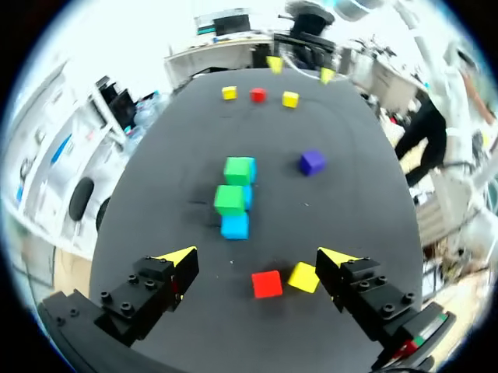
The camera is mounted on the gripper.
1. If a sensor reports each object's distance from the lens in meters, which reading would be higher, the purple cube at (313,162) or the red cube at (267,284)?
the purple cube
2. Drawing a vertical line through the green cube at (229,200), how many of the purple cube at (313,162) and the green cube at (229,200) lie strictly to its right in the picture: one or none?
one
